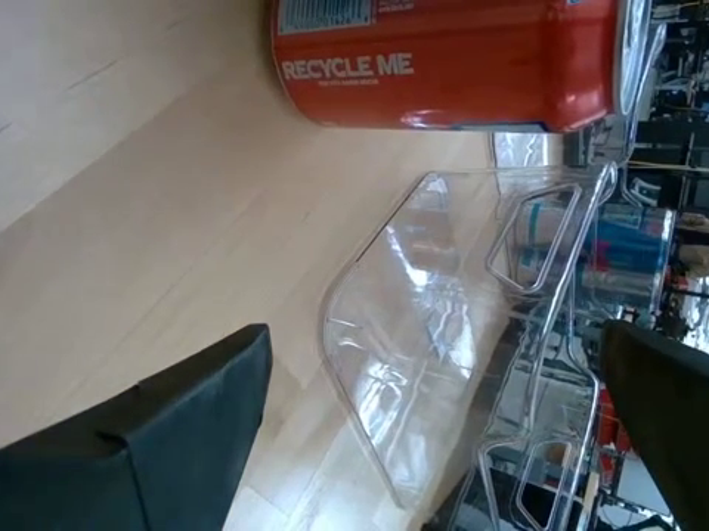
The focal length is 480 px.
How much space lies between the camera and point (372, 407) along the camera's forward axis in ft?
1.005

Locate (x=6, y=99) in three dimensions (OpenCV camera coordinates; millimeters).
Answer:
(-87, -42, 126)

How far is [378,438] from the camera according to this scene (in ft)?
1.053

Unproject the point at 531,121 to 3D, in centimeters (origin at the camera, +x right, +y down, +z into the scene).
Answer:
(5.8, -4.7, 15.5)

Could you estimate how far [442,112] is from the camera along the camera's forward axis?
0.168 metres

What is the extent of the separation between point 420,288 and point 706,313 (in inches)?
148.80

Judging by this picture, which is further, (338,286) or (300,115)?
(338,286)

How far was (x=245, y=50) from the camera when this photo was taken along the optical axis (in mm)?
183

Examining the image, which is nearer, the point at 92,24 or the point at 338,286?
the point at 92,24

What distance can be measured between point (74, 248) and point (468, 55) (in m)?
0.133

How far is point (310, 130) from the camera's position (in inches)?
8.64

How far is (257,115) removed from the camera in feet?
0.634

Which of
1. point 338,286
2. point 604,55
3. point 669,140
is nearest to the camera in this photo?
point 604,55

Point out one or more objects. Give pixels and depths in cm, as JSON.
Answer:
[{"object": "red can", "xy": [451, 59], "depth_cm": 15.4}]

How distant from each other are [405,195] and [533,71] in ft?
0.520

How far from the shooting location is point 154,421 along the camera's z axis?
6.6 cm

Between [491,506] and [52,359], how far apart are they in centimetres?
34.7

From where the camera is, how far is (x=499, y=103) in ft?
0.507
